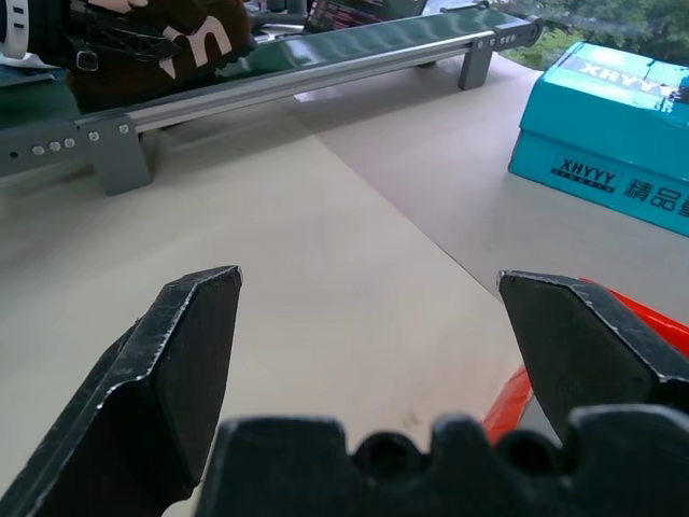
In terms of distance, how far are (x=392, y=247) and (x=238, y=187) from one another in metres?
0.150

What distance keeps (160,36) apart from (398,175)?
23.2 centimetres

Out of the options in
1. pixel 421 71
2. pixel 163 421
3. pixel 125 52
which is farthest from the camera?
pixel 421 71

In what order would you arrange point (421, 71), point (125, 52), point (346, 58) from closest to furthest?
point (125, 52) < point (346, 58) < point (421, 71)

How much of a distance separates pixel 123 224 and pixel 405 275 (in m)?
0.223

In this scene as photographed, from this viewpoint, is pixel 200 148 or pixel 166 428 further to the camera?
pixel 200 148

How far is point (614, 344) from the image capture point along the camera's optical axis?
0.066 metres

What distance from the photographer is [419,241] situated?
339 mm

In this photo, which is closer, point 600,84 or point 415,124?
point 600,84

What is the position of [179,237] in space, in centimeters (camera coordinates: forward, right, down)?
(33.0, -12.4, -1.5)

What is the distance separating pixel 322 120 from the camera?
485mm

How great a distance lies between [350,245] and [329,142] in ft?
0.535

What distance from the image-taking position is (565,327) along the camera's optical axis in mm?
78

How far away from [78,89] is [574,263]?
1.328 ft

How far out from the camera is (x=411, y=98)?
541 mm

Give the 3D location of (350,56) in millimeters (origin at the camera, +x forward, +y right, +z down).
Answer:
(450, 11, -212)

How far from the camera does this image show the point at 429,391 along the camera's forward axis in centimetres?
24.1

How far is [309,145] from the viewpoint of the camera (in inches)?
17.45

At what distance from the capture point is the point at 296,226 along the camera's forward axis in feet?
1.135

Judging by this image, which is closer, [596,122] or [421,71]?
[596,122]

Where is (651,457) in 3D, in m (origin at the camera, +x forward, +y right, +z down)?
(0.048, 0.035, 0.023)

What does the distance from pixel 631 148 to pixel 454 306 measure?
0.207m

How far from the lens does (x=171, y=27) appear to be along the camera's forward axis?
33.8 centimetres
